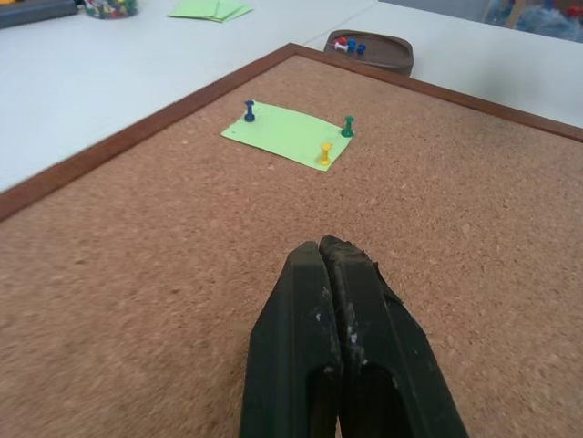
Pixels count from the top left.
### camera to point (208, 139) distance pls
229 mm.

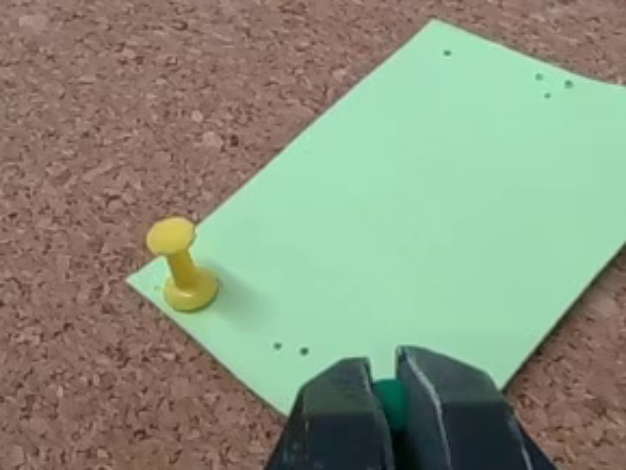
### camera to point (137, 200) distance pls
137 mm.

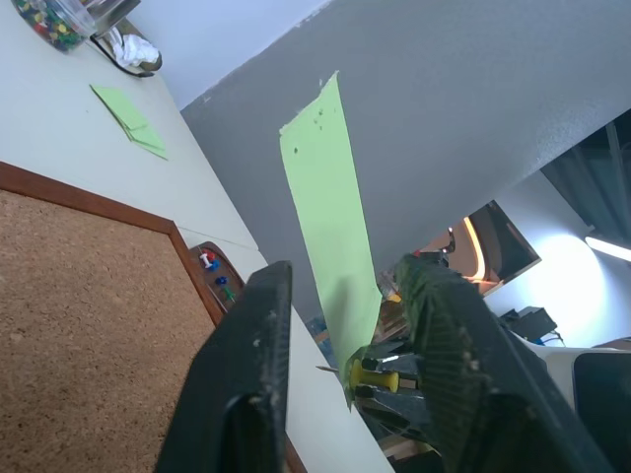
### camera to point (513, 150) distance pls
895 mm.

